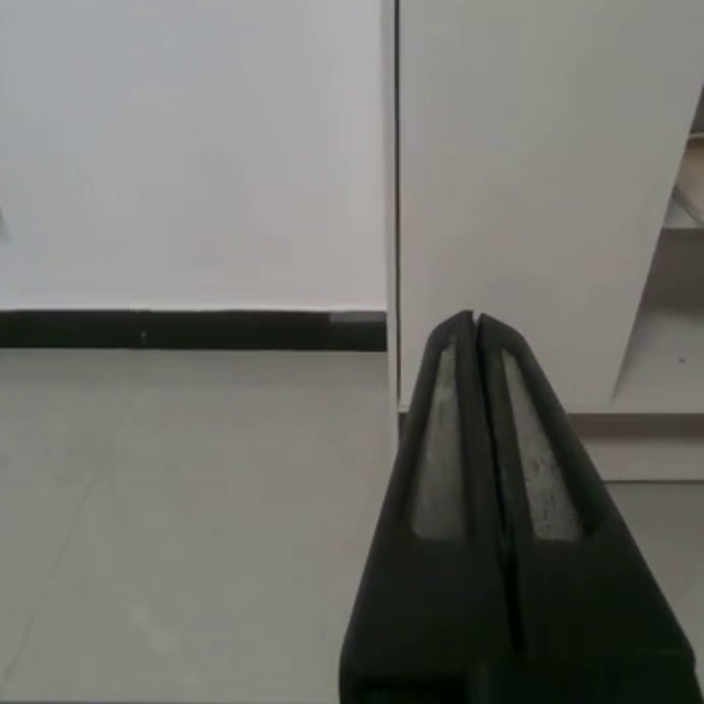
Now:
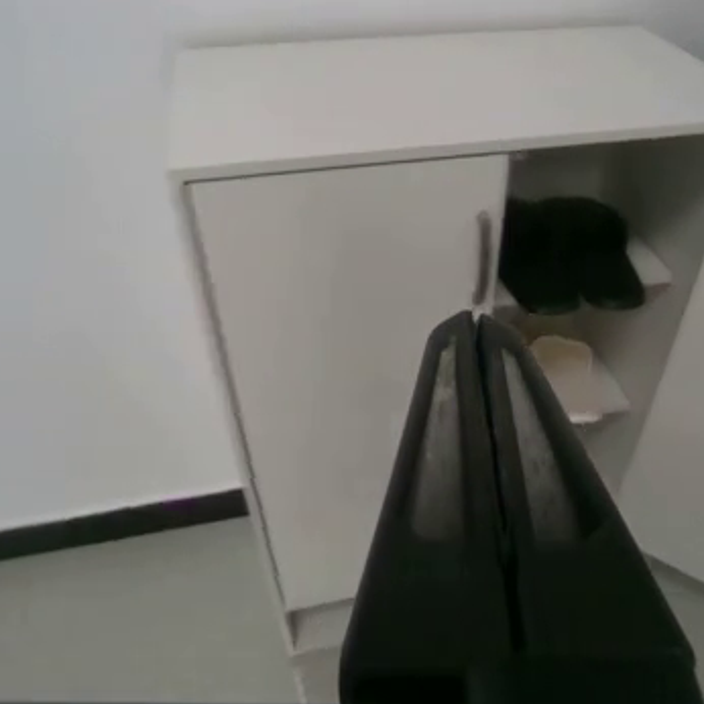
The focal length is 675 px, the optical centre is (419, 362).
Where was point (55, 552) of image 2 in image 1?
[173, 349]
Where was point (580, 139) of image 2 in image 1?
out of view
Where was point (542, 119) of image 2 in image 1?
out of view
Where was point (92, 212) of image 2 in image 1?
out of view
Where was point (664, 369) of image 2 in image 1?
out of view
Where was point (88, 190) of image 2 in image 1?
out of view
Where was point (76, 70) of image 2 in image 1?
out of view
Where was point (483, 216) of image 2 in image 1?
out of view
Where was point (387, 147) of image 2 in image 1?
out of view
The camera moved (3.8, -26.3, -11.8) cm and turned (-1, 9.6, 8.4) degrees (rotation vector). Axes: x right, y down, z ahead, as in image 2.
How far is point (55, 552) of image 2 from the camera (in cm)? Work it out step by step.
In image 1: (173, 349)
Lens distortion: small
Corrected for the turn = (173, 349) rotated by (1, -9.6, -8.4) degrees = (35, 383)
Disparity in y = 383 − 552 = -169 px
Pixels from centre = 383 − 362 = 21 px
Depth = (focal length × move down − pixels from centre × move ahead) / disparity = (675 × (-26.3) − 21 × (-11.8)) / (-169) = (-17752.5 − (-247.8)) / (-169) = -17504.7 / (-169) = 103.6 cm
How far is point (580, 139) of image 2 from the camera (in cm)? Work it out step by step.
In image 1: out of view, so can't triangulate
Estimated depth ≈ 49.4 cm
